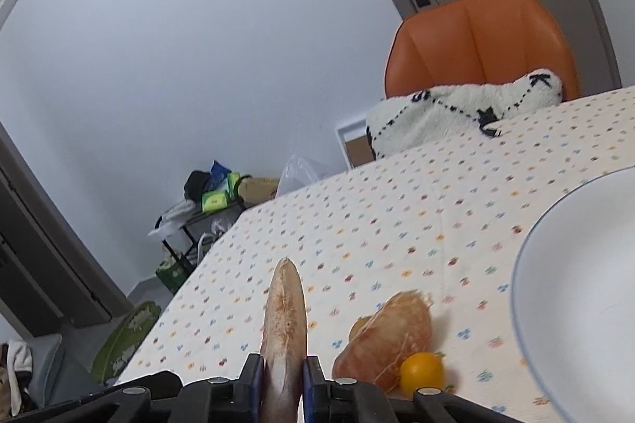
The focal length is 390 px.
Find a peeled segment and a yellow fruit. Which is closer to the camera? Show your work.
Peeled segment: at (284, 322), depth ~ 13.7 cm
Yellow fruit: at (420, 371), depth ~ 17.9 cm
Depths: 13.7 < 17.9
Answer: peeled segment
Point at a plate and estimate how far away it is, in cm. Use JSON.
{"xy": [600, 331], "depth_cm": 14.6}
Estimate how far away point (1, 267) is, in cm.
297.4
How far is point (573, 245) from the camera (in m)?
0.176
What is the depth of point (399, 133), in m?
0.778
